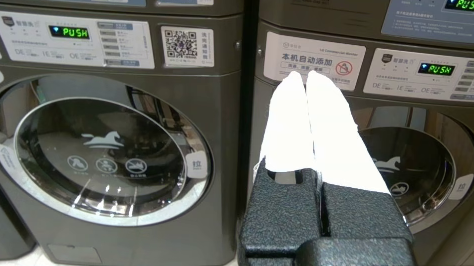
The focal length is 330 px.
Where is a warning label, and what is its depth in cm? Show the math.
Position in the image: (314, 60)
Endpoints: (263, 54), (360, 70)
Size in the image = sqrt((360 - 263)**2 + (70 - 54)**2) = 98 px
Physical size ~ 19.5 cm
Distance = focal length * physical size / size in the image = 330 * 19.5 / 98 = 65.7 cm
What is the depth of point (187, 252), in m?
1.11
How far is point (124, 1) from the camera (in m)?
0.58
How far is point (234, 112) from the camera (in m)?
0.78
